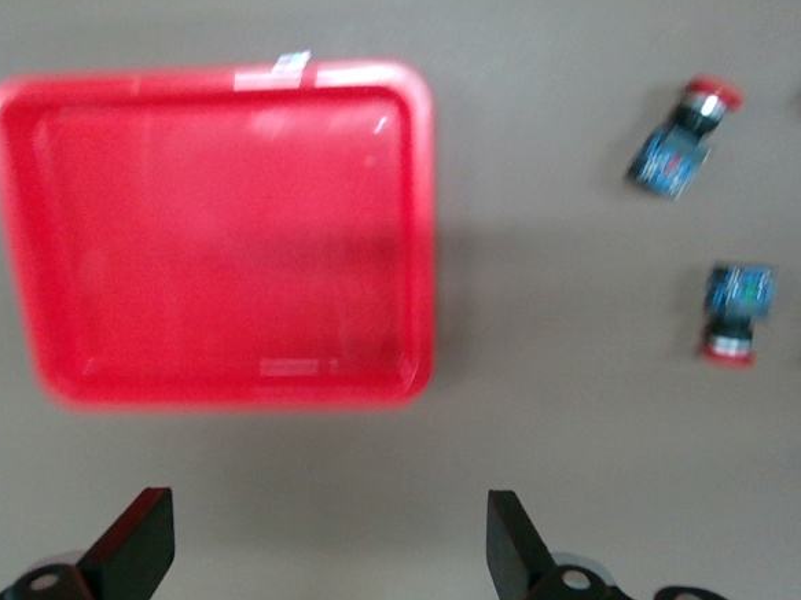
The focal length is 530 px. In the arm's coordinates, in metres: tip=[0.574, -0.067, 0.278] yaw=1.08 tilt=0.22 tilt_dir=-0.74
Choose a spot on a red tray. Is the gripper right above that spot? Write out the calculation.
Red tray: pixel (219, 228)
Where the gripper would land: (371, 272)
Gap right in the picture ≈ -0.123 m
Gap up in the picture ≈ 0.037 m
Picture right, in the arm's axes = (cos(yaw), sin(yaw)) = (cos(1.08), sin(1.08)) = (0.471, 0.882)
Picture up, in the arm's axes = (-sin(yaw), cos(yaw)) = (-0.882, 0.471)
Move = gap right × picture right + gap up × picture up = -0.123 × (0.471, 0.882) + 0.037 × (-0.882, 0.471) = (-0.091, -0.091) m
New position = tip + move = (0.574, -0.067) + (-0.091, -0.091) = (0.483, -0.158) m
Distance to move = √((-0.091)² + (-0.091)²) = 0.129 m
Lined up (within 0.02 m)? 0.129 ≥ 0.02, so no
